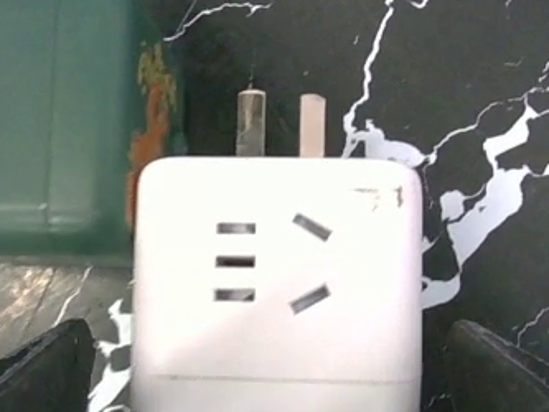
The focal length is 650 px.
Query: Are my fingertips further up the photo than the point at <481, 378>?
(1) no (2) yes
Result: 2
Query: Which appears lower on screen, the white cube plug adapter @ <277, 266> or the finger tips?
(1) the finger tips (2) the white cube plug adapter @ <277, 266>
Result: 1
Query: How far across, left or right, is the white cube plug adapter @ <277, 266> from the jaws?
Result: 0.2 centimeters right
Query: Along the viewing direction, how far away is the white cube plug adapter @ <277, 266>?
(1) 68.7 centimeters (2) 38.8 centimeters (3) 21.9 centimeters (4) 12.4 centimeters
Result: 4
